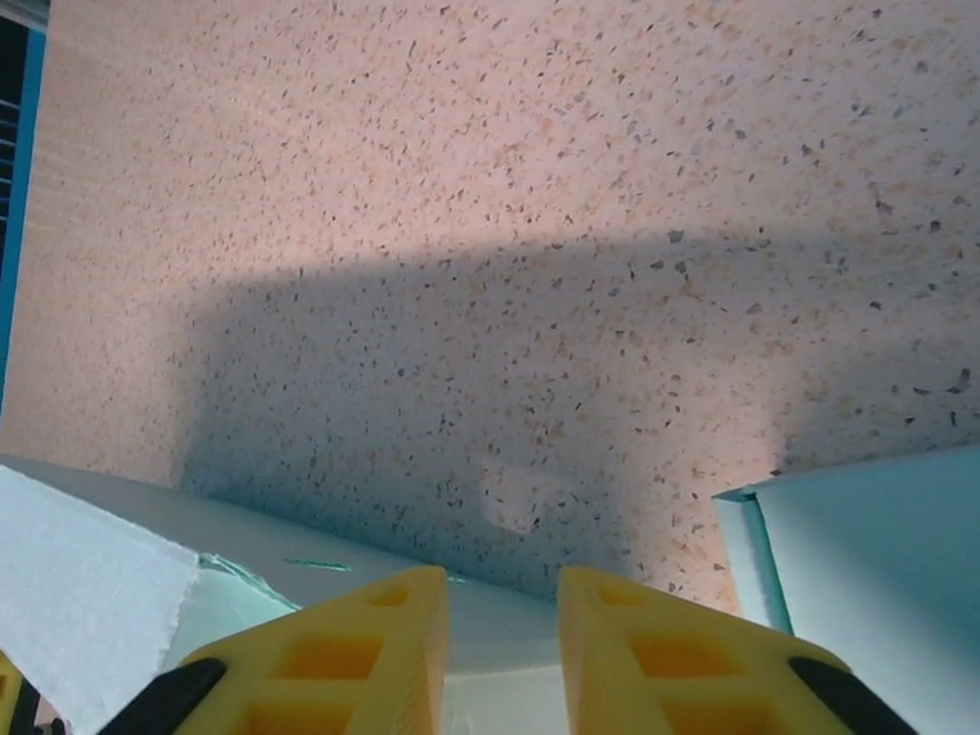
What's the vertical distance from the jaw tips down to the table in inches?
3.1in
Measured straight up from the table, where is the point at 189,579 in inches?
4.0in
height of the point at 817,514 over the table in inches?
1.6in
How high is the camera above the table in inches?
6.2in
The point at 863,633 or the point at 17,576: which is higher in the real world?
The point at 17,576
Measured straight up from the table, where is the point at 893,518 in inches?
1.6in
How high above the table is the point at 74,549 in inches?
4.0in
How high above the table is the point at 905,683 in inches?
1.6in
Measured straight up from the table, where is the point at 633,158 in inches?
0.0in
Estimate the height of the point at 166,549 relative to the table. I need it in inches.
3.9in
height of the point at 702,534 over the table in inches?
0.0in
